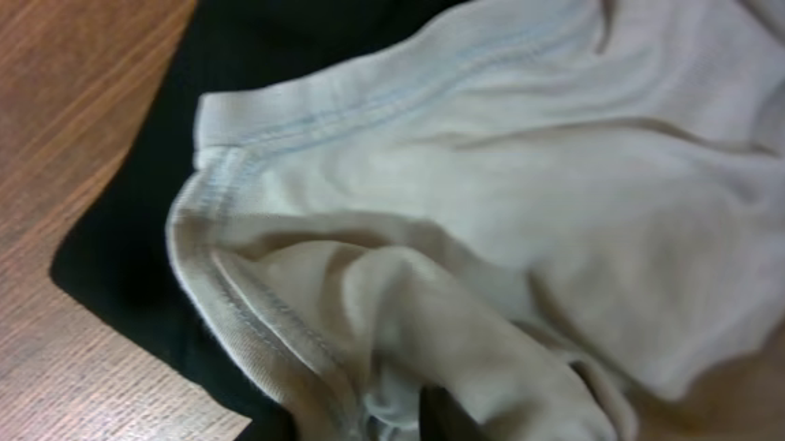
the cream T-shirt near column 548, row 205 distance from fingertips: 7 cm
the black garment near column 137, row 260 distance from fingertips: 9 cm
